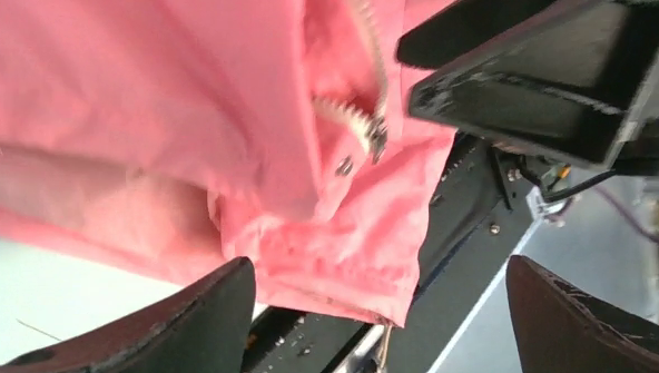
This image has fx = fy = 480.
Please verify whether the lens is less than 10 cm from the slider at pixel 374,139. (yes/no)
No
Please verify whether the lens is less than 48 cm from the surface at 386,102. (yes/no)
Yes
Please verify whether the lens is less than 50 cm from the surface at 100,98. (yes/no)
Yes
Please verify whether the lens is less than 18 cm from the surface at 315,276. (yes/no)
No
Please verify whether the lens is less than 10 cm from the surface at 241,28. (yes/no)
No
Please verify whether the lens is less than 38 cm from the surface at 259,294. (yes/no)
Yes
